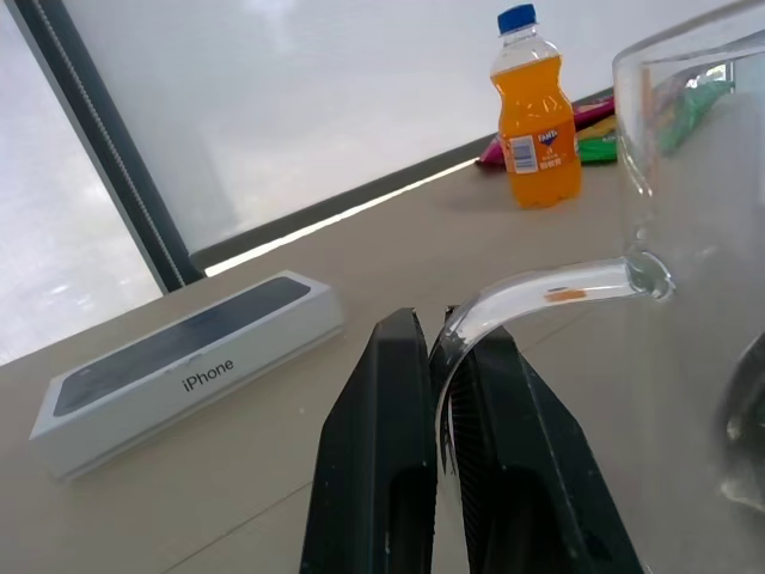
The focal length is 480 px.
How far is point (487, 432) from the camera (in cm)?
6.3
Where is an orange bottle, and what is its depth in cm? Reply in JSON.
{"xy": [538, 132], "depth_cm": 37.8}
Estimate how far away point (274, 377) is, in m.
0.278
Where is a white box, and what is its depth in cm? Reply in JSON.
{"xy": [104, 405], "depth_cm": 24.7}
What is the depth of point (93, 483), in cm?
23.7
